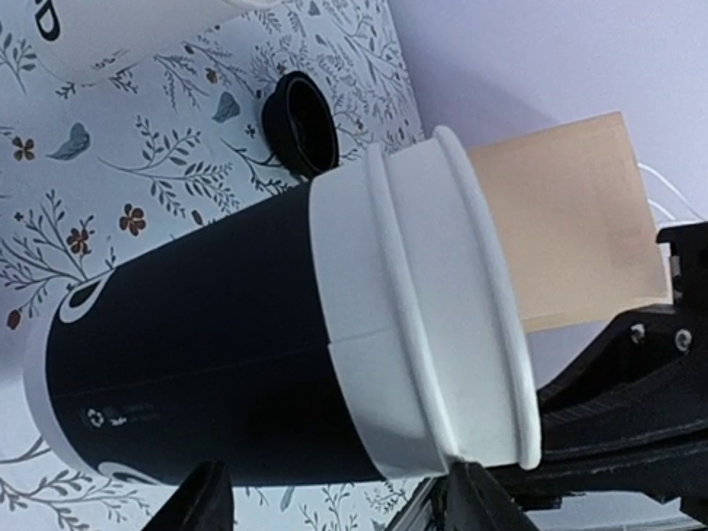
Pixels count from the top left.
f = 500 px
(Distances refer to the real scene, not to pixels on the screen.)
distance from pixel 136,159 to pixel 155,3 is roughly 0.10 metres
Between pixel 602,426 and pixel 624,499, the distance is 0.77 metres.
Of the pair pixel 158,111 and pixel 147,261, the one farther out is pixel 158,111.
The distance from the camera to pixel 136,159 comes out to 0.24 metres.
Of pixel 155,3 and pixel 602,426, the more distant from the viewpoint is pixel 155,3.
